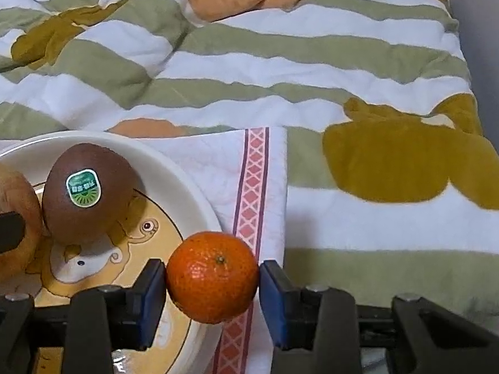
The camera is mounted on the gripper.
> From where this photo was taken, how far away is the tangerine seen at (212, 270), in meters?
Roughly 0.135 m
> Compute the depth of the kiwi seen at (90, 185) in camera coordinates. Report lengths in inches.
Roughly 9.1 in
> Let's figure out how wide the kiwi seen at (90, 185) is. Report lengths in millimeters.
Roughly 50 mm
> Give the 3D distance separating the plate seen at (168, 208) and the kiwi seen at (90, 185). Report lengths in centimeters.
Roughly 5.0 cm
